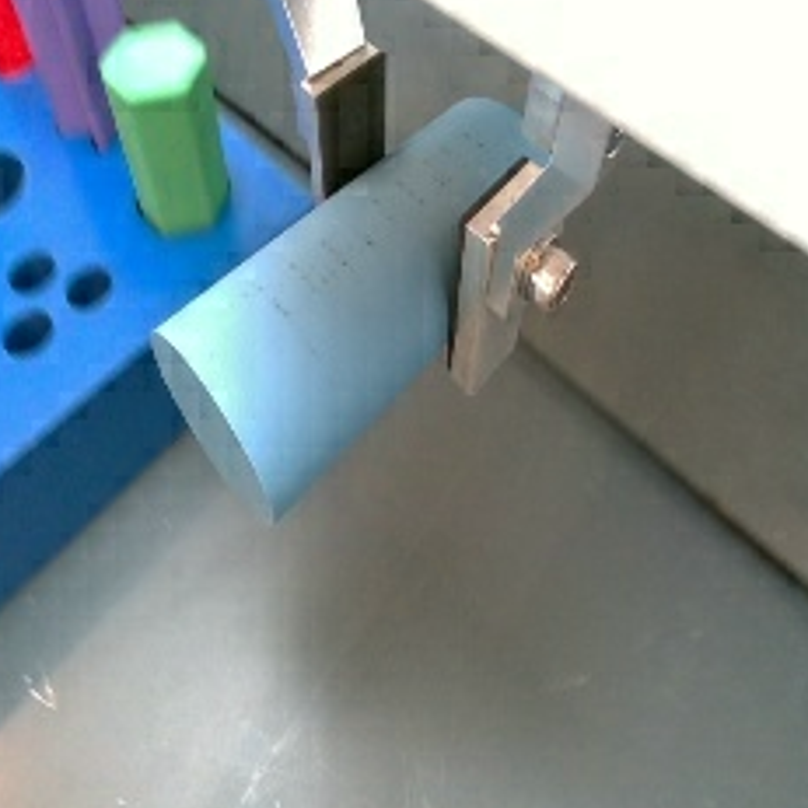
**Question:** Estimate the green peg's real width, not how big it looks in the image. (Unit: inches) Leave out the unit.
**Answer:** 1.5

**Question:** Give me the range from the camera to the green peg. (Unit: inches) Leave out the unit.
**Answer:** 8.3

